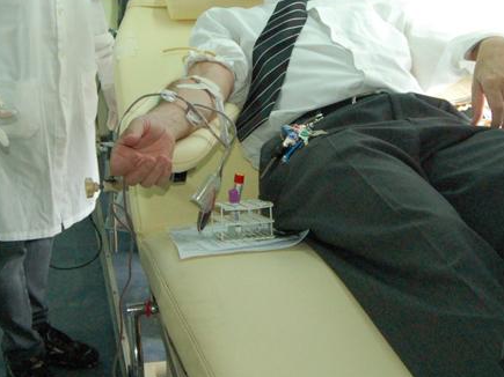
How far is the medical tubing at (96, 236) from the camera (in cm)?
312.0
